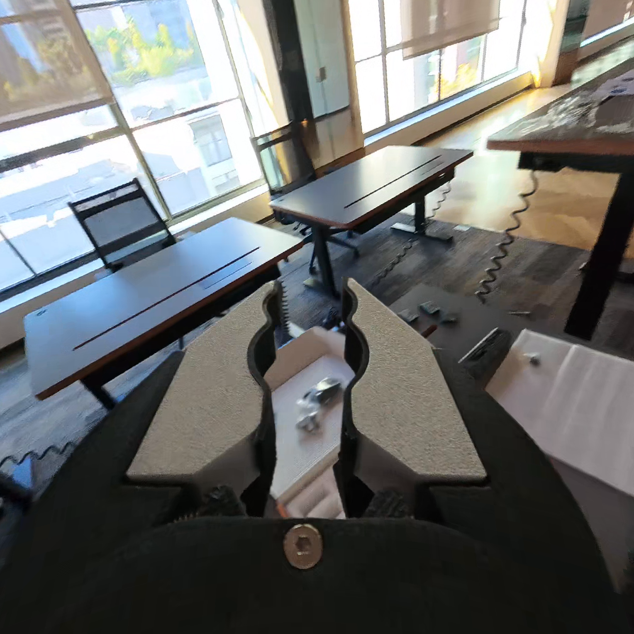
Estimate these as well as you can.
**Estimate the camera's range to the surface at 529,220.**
Roughly 2633 millimeters from the viewpoint.

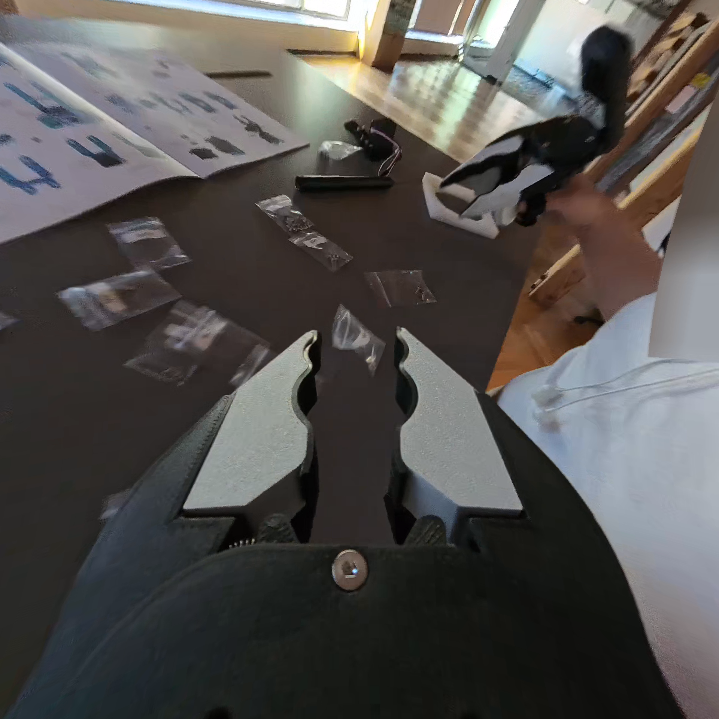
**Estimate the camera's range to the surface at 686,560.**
Roughly 154 millimeters from the viewpoint.

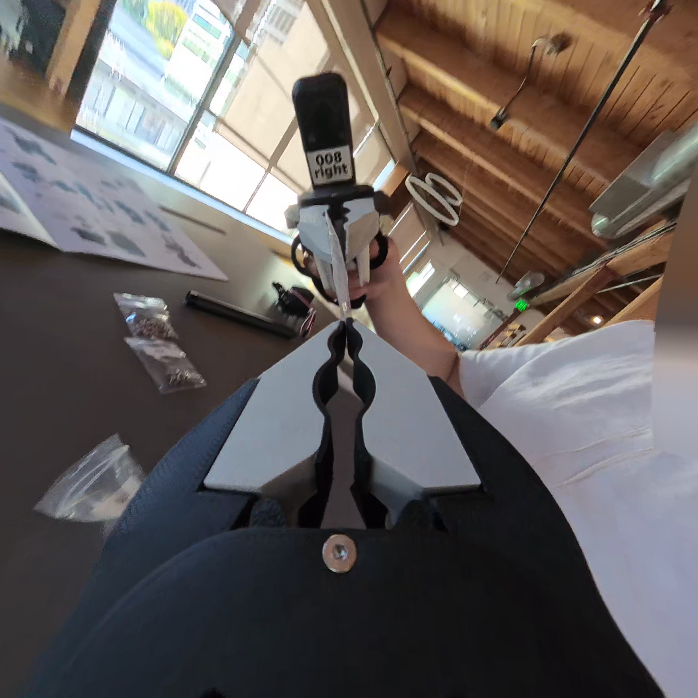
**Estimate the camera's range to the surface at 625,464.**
Roughly 213 millimeters from the viewpoint.

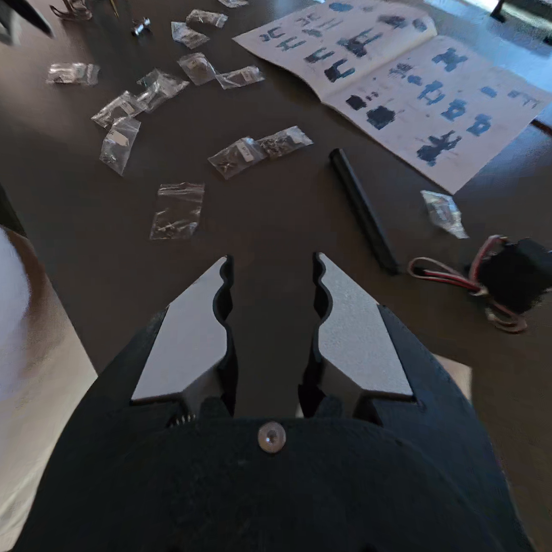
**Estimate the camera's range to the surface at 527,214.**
Roughly 259 millimeters from the viewpoint.

